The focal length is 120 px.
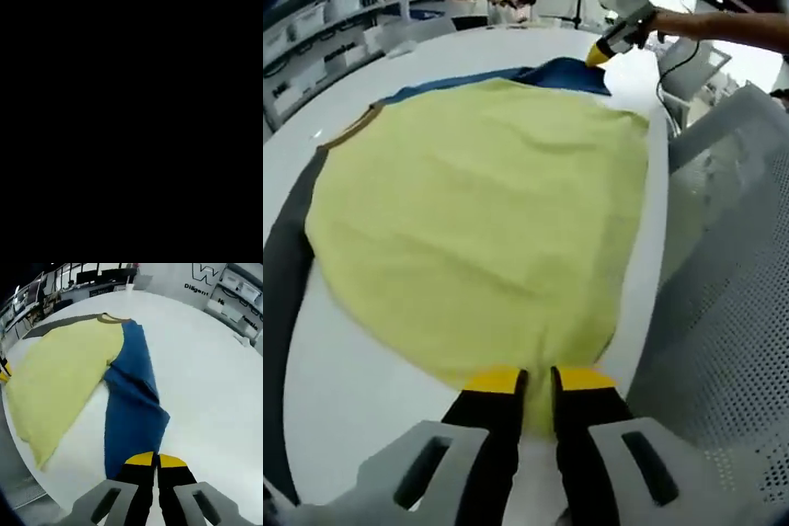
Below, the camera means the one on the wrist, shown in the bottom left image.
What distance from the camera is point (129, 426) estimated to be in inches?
6.06

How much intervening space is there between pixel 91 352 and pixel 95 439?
184 mm

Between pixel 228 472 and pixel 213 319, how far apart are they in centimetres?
93.4

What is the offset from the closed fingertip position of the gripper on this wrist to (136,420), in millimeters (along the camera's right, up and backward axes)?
(-29, 26, -36)

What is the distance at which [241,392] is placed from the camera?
21.4cm

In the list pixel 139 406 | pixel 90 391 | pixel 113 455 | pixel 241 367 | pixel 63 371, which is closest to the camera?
pixel 113 455

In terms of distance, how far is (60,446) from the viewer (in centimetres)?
14.2

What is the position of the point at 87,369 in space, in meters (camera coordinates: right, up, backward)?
(-0.089, 0.049, -0.215)

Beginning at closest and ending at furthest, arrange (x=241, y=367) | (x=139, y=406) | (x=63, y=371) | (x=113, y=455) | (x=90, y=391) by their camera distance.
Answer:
(x=113, y=455) < (x=139, y=406) < (x=90, y=391) < (x=63, y=371) < (x=241, y=367)

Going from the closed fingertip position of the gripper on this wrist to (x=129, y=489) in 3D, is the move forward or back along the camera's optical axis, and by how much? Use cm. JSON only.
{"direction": "back", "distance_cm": 7.1}

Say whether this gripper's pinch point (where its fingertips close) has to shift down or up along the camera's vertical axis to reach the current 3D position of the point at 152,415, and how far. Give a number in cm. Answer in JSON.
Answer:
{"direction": "up", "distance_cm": 3.2}

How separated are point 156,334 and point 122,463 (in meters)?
0.323

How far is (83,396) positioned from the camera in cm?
18.5

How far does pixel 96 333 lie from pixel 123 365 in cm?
15.6

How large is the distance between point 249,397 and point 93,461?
1.351 feet

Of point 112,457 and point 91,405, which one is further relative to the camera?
point 91,405

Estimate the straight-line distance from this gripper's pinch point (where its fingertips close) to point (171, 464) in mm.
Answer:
43

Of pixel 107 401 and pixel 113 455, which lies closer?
pixel 113 455

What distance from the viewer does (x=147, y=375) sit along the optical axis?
0.650 ft

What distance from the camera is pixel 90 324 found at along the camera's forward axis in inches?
12.27

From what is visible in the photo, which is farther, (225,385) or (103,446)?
(225,385)

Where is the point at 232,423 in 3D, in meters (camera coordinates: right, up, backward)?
(0.209, -0.061, -0.169)

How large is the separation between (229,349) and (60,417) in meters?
0.594

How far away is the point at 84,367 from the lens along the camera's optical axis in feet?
0.712

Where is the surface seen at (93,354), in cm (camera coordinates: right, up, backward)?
(-8.6, 8.6, -23.5)

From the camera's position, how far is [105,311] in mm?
392

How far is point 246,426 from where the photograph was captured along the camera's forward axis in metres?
0.164
